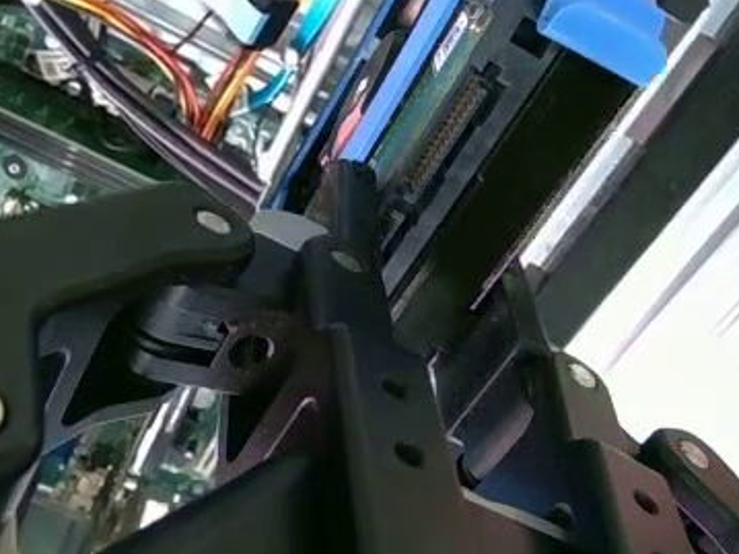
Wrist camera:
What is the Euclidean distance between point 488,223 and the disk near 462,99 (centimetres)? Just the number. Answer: 2.1
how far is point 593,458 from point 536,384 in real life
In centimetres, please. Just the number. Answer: 2.6
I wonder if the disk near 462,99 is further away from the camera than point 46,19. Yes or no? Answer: no
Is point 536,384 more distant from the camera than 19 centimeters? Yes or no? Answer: no
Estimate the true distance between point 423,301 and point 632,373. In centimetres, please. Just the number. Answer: 35.4
